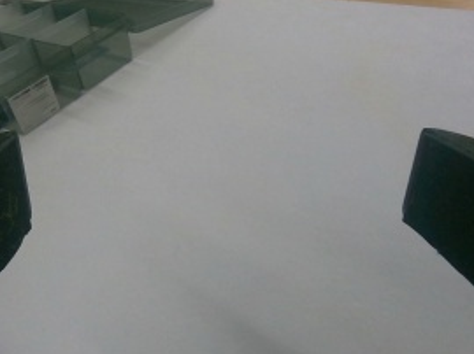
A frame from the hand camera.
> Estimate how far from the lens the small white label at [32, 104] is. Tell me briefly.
The camera is separated from the small white label at [32, 104] by 0.267 m.
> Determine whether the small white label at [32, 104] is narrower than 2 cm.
No
